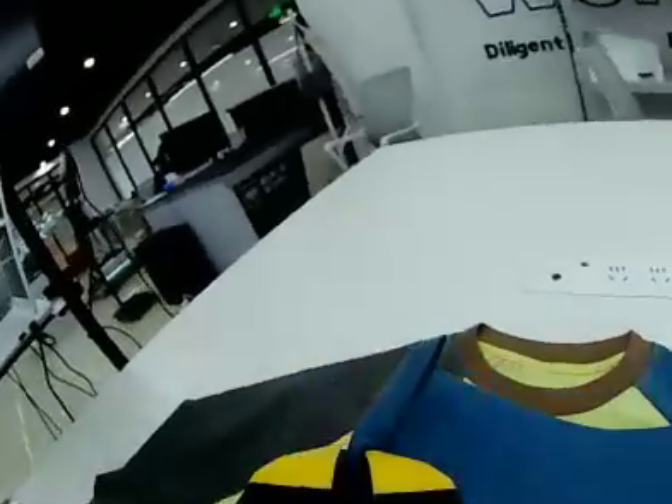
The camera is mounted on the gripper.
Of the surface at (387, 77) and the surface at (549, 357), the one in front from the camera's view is the surface at (549, 357).
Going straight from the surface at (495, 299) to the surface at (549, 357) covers 0.09 metres.
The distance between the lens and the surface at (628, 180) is 0.37 metres.
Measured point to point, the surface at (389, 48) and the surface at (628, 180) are 2.01 metres apart.
